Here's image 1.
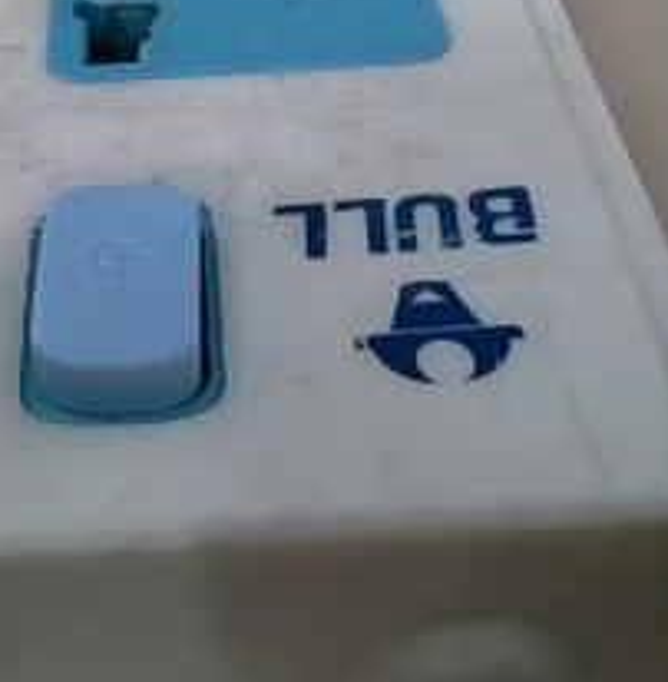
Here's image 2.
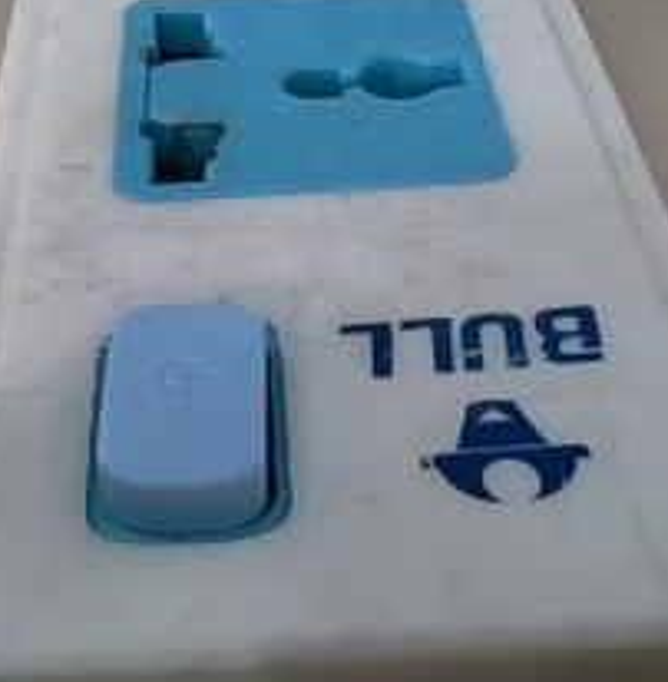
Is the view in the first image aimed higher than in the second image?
no
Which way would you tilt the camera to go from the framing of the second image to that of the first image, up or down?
down
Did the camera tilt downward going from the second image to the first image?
yes
